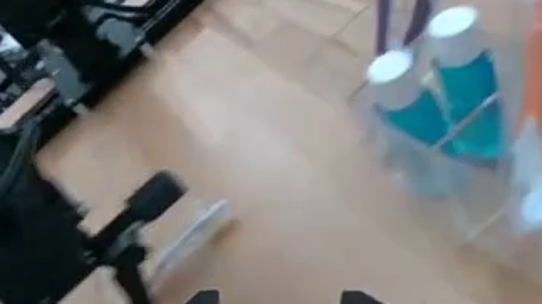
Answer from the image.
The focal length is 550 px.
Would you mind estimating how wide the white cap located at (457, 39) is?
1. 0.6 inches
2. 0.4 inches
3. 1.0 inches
3.
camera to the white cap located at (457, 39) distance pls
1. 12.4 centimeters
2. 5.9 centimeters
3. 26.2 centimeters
3.
